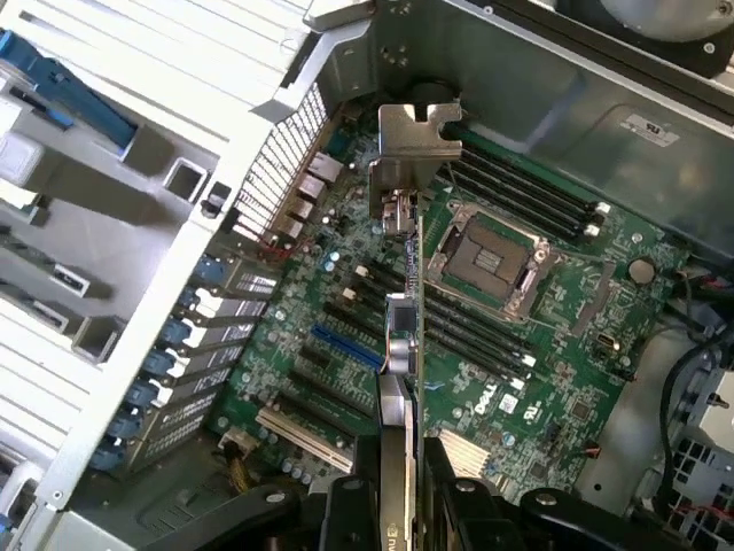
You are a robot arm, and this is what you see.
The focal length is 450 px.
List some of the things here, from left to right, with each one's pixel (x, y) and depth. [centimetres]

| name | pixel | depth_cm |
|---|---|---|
| blue plastic latch | [49, 78] | 28.5 |
| blue plastic latch | [125, 425] | 25.3 |
| blue plastic latch | [140, 394] | 25.5 |
| blue plastic latch | [157, 362] | 25.5 |
| blue plastic latch | [174, 331] | 25.7 |
| blue plastic latch | [209, 269] | 25.7 |
| black RAM slot | [286, 398] | 36.2 |
| black RAM slot | [301, 377] | 36.4 |
| black RAM slot | [307, 352] | 36.7 |
| black RAM slot | [329, 308] | 37.0 |
| blue PCIe slot | [346, 346] | 36.5 |
| black RAM slot | [437, 301] | 36.8 |
| black RAM slot | [461, 180] | 37.5 |
| CPU socket | [483, 258] | 36.9 |
| black RAM slot | [512, 189] | 37.2 |
| green motherboard | [544, 295] | 36.3 |
| black RAM slot | [545, 192] | 37.0 |
| black cable | [661, 502] | 32.9 |

